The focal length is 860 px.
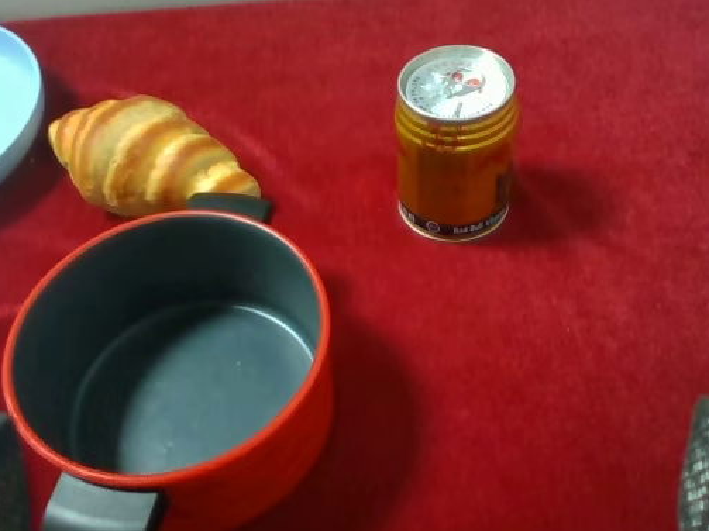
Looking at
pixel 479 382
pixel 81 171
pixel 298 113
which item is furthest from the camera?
pixel 298 113

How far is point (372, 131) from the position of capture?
1.834ft

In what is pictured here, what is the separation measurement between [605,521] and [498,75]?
223 mm

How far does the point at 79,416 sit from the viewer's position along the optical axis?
0.434 meters

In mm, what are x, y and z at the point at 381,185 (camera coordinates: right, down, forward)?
(16, -49, 528)

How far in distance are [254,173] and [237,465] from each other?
0.789 ft

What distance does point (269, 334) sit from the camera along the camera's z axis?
461 mm

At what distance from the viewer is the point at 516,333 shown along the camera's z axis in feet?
1.493

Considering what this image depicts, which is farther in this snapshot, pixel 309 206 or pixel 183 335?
pixel 309 206

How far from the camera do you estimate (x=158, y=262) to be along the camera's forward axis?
0.449 metres

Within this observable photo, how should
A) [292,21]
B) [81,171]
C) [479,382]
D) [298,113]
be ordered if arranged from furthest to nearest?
[292,21] → [298,113] → [81,171] → [479,382]

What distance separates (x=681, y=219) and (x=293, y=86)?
26.6 cm

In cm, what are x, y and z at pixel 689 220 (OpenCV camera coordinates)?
(18.9, -2.6, 49.6)

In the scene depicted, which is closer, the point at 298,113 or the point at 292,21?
the point at 298,113

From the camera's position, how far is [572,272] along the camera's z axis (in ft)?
1.566

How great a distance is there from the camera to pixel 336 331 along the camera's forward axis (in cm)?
46.3

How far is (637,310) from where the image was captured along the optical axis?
459 mm

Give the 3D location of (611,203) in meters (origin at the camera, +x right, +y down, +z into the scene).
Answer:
(0.149, -0.036, 0.507)

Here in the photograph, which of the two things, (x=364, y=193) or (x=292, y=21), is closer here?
(x=364, y=193)

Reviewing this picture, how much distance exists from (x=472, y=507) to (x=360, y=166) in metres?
0.228

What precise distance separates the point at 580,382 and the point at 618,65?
0.252 m

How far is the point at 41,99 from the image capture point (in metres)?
0.566

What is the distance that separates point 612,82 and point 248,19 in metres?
0.270
